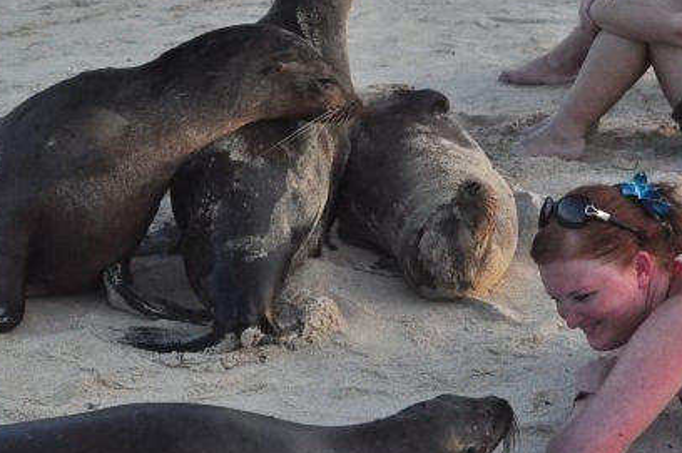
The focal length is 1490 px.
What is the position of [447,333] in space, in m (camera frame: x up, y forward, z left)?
(-0.34, 4.69, -0.34)

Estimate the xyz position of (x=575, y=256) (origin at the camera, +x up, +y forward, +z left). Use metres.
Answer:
(-0.07, 3.48, -0.55)

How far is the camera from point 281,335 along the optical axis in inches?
180

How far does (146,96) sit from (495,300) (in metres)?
1.35

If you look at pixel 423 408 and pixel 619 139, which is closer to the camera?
pixel 423 408

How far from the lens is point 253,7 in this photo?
907cm

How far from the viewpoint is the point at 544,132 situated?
634 cm

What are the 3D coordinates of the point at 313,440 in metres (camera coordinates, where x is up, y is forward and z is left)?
(-0.49, 3.38, 0.06)

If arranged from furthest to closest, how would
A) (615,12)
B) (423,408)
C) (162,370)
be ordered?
(615,12) → (162,370) → (423,408)

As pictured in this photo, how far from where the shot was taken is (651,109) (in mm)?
6951

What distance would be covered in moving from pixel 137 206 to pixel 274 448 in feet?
5.99

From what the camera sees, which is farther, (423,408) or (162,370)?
(162,370)

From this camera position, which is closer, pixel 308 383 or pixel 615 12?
pixel 308 383

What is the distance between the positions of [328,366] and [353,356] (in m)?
0.12

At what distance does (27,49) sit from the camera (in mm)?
8262

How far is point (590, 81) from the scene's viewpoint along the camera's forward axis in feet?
20.4

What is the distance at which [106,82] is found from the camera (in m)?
5.05

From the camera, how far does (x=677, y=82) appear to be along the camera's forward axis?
19.8 ft

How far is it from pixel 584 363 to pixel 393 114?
1790 mm

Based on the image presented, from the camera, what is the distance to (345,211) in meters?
5.61

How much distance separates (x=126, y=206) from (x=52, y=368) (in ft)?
2.40

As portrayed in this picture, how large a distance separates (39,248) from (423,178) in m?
1.42

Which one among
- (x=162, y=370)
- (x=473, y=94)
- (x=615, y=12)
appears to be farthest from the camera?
(x=473, y=94)
